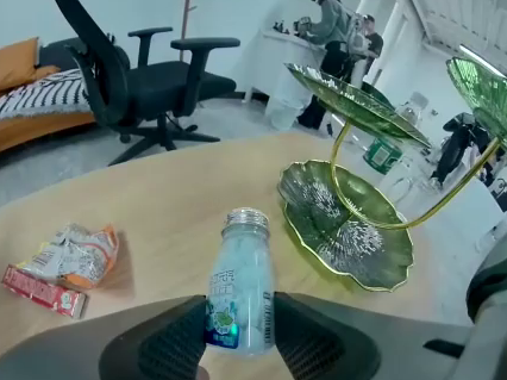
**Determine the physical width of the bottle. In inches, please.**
1.4 inches

